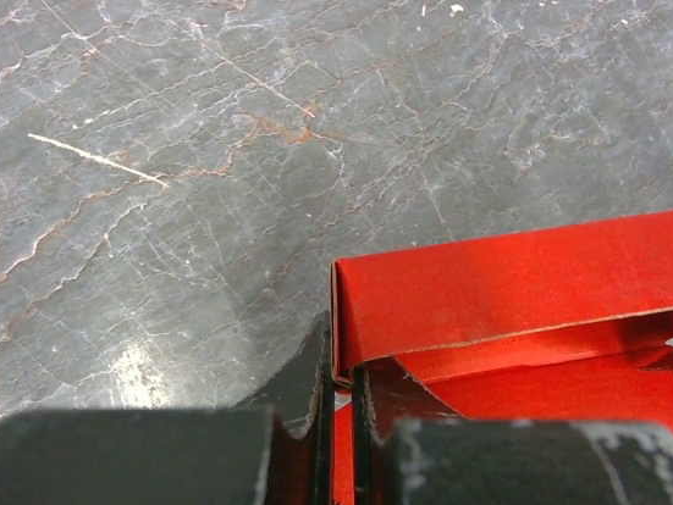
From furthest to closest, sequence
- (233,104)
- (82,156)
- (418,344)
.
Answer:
(233,104) → (82,156) → (418,344)

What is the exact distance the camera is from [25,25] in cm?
24.7

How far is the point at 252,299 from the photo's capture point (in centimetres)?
25.4

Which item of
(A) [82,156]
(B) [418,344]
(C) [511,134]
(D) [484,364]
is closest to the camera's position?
(B) [418,344]

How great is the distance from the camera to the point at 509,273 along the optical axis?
0.10m

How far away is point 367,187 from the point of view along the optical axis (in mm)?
276

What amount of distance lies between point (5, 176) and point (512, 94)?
0.950 feet

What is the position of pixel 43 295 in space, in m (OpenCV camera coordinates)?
(-0.141, 0.021, 0.233)

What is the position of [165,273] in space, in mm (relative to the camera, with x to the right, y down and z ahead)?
(-87, 11, 246)

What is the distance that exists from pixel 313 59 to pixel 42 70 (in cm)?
14.0

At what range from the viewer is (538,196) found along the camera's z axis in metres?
0.30

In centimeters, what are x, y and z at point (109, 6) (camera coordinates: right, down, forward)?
(-12.0, -13.0, 25.8)

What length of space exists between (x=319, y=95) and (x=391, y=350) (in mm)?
216

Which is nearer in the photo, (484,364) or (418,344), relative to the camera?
(418,344)

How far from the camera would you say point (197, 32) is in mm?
266

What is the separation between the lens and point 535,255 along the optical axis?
0.321 feet

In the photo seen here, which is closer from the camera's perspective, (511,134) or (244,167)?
(244,167)

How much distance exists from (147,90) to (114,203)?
0.06m

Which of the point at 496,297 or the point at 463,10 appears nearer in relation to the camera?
the point at 496,297

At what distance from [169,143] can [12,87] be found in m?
0.08

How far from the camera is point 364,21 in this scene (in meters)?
0.29

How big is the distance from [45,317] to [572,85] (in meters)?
0.34

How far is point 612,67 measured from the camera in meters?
0.33
